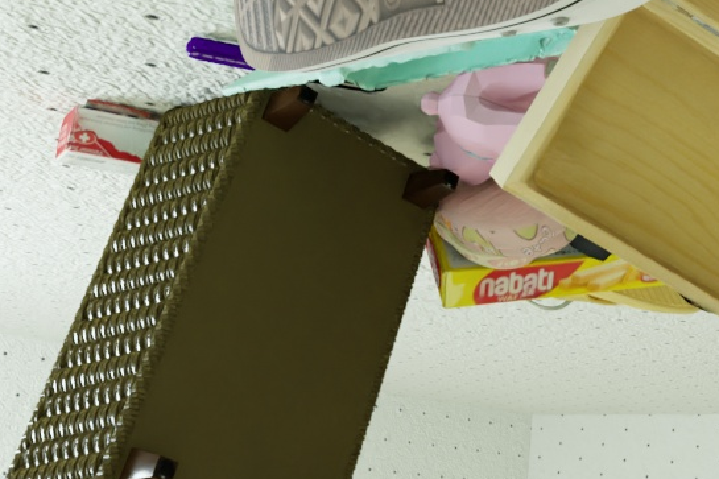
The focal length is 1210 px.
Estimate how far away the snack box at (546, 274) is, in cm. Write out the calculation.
Edge pixels: (434, 280), (657, 280)
Physical span parallel to the image plane ≈ 18.0 cm
Span in pixels = 657 - 434 = 223 px
Distance from the camera = focal length * physical span / span in pixels = 1210 * 18.0 / 223 = 97.7 cm
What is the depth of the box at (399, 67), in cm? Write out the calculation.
Edge pixels: (225, 94), (566, 46)
Physical span parallel to the image plane ≈ 19.8 cm
Span in pixels = sqrt((566 - 225)^2 + (94 - 46)^2) = 344 px
Distance from the camera = focal length * physical span / span in pixels = 1210 * 19.8 / 344 = 69.6 cm
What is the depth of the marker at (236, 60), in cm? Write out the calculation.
Edge pixels: (185, 48), (382, 89)
Physical span parallel to the image plane ≈ 13.2 cm
Span in pixels = sqrt((382 - 185)^2 + (89 - 48)^2) = 201 px
Distance from the camera = focal length * physical span / span in pixels = 1210 * 13.2 / 201 = 79.5 cm
